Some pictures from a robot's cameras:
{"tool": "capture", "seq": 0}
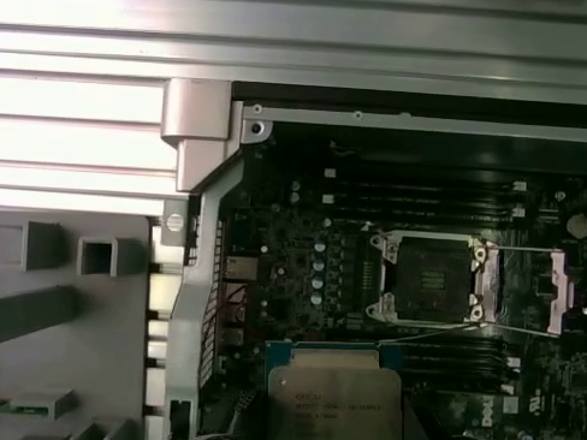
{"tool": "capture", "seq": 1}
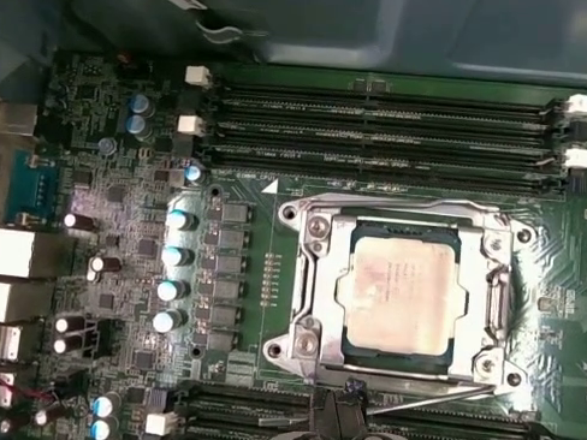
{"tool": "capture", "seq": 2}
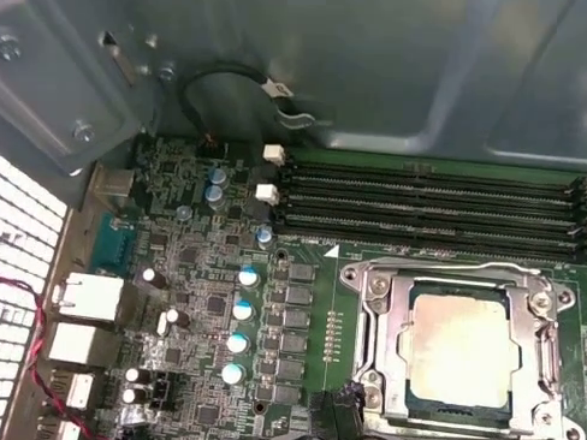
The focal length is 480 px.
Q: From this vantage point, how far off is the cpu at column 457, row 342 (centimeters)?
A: Approximately 19.6 cm.
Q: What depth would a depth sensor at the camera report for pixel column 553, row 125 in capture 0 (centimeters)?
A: Approximately 23.0 cm.
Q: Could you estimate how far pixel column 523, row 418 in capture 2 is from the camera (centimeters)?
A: Approximately 18.5 cm.
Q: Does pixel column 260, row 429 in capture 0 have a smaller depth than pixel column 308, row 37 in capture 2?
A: Yes.
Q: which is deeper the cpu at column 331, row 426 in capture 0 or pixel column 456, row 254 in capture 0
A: Pixel column 456, row 254 in capture 0.
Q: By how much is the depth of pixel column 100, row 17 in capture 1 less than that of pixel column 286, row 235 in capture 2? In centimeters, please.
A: 5.0 cm.
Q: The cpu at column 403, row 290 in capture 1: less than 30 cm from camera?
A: Yes.
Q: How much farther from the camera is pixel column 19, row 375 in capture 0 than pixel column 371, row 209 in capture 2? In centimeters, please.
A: 17.3 cm.
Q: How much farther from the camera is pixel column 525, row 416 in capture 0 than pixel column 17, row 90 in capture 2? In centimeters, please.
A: 22.8 cm.
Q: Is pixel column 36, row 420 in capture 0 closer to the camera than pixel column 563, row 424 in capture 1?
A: No.
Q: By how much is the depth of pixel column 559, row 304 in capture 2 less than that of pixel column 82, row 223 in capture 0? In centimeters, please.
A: 19.9 cm.
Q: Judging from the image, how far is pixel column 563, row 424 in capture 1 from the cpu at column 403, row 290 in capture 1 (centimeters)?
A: Approximately 8.2 cm.
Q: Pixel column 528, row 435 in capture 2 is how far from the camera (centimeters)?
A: Approximately 18.5 cm.
